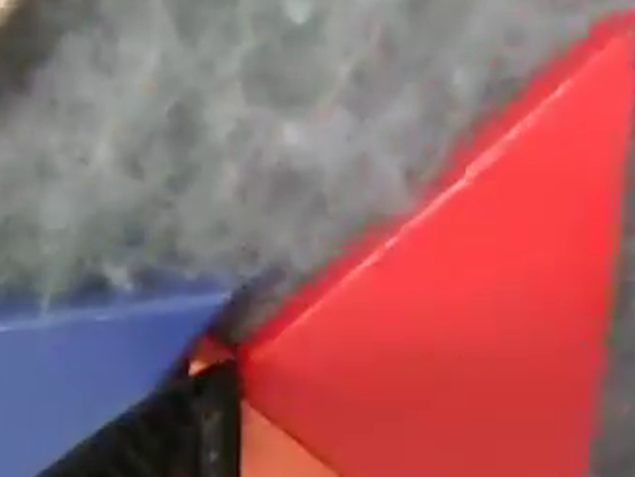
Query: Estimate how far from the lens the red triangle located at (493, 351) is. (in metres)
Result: It's about 0.112 metres away.
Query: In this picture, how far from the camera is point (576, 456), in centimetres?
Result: Estimated at 11.9 centimetres.
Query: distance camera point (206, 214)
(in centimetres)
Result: That's 11.3 centimetres.
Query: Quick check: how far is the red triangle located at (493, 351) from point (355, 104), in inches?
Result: They're about 1.4 inches apart.
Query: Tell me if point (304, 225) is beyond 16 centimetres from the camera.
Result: No
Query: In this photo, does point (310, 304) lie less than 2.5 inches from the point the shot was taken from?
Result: No
